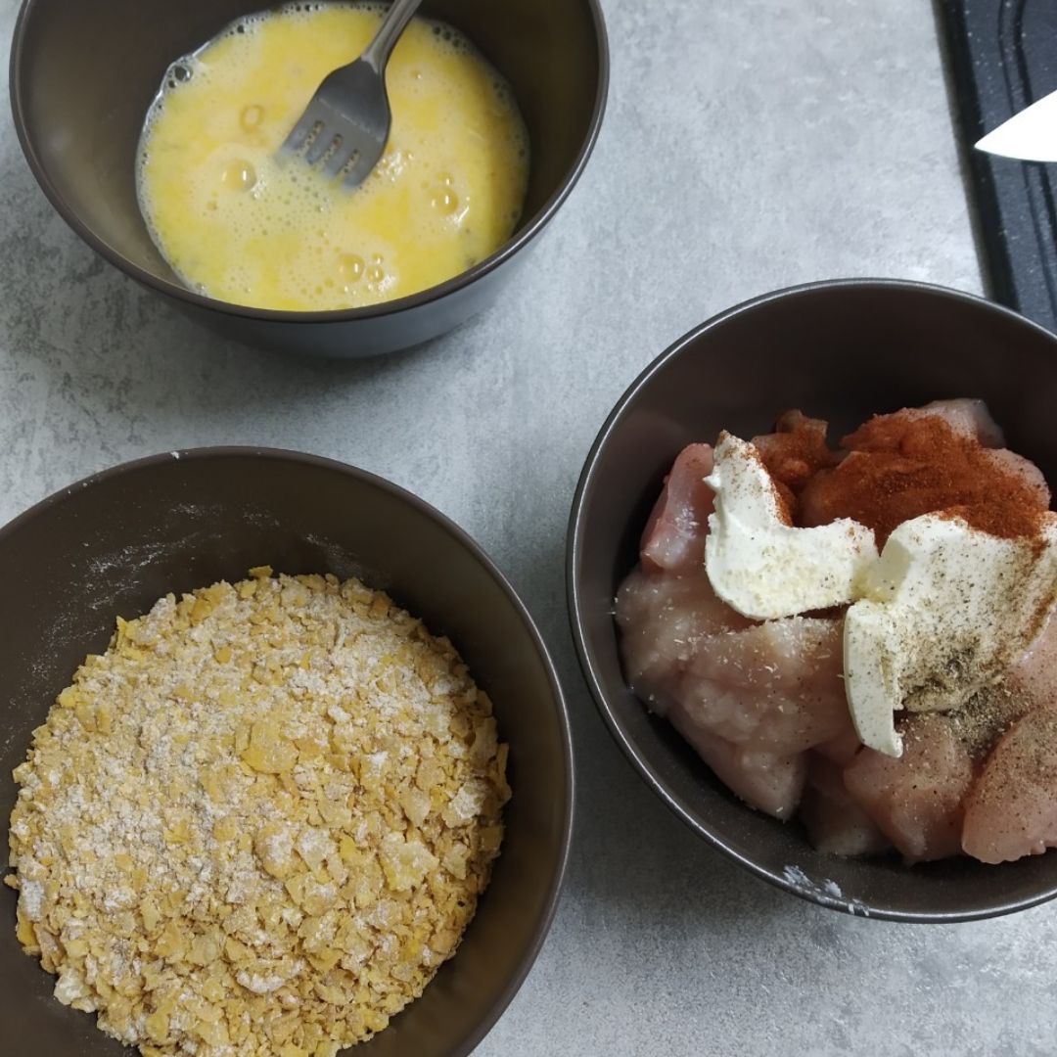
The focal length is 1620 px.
Seen from the camera, pixel x=778, y=178 lies at a depth of 20.1 inches.
Seen from the camera, the raw chicken piece @ x=925, y=477 lies at a depth of 16.6 inches.
Seen from the camera, the cream cheese chunk @ x=775, y=545 lies at a depth of 16.3 inches.
Seen from the camera, pixel x=1032, y=301 lies at a depth of 19.2 inches.
Seen from the camera, pixel x=839, y=803 lies at a depth of 16.7 inches.
Seen from the camera, pixel x=371, y=896 lies at a depth of 16.0 inches.
